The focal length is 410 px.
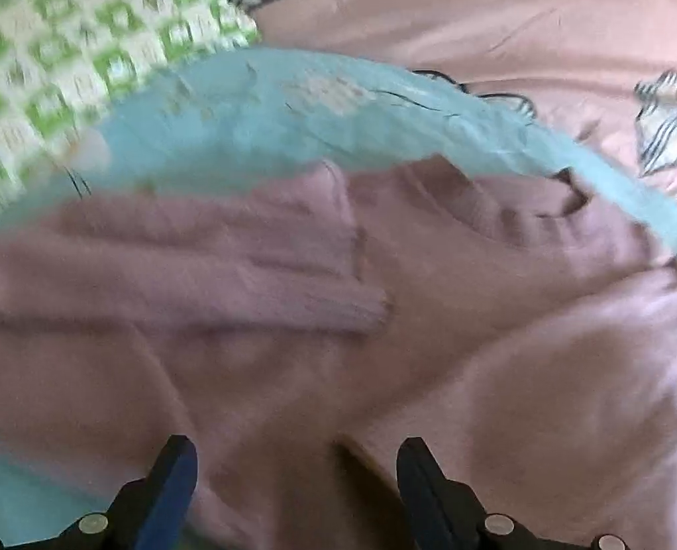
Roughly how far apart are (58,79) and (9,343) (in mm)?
258

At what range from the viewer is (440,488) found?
3.23 inches

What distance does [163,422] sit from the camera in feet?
0.410

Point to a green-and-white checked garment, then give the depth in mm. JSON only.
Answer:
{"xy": [60, 59], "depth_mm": 258}

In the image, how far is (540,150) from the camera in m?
0.415

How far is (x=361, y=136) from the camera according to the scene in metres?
0.345

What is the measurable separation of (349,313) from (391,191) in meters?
0.137

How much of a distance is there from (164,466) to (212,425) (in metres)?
0.060

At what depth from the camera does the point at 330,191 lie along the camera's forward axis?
0.827 ft

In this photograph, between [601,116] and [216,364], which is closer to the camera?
[216,364]

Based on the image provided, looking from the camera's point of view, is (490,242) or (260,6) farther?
(260,6)

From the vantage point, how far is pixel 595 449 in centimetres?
17.7

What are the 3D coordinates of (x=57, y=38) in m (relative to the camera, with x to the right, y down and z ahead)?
(-0.236, -0.225, 0.255)

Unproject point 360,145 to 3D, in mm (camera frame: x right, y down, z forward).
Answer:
(20, -110, 336)

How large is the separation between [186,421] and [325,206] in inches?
5.92

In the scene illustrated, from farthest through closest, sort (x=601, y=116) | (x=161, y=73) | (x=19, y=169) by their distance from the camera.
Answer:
(x=601, y=116)
(x=161, y=73)
(x=19, y=169)

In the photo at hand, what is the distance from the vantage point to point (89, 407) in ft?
0.392

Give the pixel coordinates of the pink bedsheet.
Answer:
(537,6)

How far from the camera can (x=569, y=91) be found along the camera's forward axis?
45.2cm
